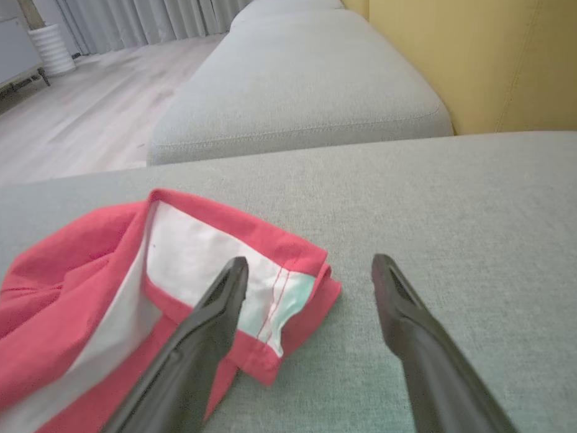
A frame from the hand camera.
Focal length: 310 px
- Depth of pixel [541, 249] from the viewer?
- 203 mm
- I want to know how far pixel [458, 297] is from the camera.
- 184 mm
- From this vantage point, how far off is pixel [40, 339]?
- 131 mm
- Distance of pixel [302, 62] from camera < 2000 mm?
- yes
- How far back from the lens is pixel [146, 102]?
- 1861 mm
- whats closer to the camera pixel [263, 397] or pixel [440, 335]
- pixel [440, 335]
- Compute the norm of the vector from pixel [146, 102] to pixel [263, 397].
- 2026 mm
